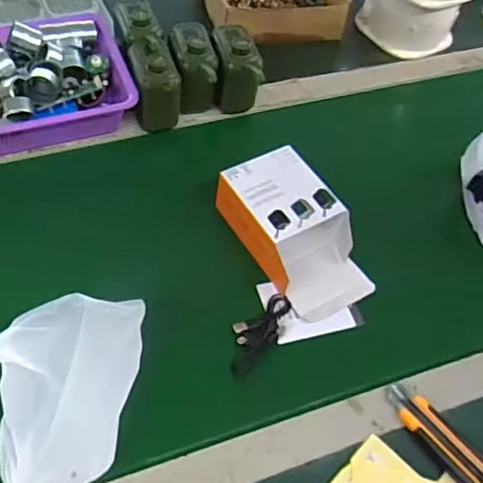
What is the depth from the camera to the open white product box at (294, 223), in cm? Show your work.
Edges: (246, 161), (354, 303)
Real size across the line of sight ≈ 19.9 cm
Size in pixels = √((354 - 246)² + (303 - 161)²) = 178 px
Focal length ≈ 550 px
Distance = focal length × real size / size in pixels = 550 × 19.9 / 178 = 61.5 cm
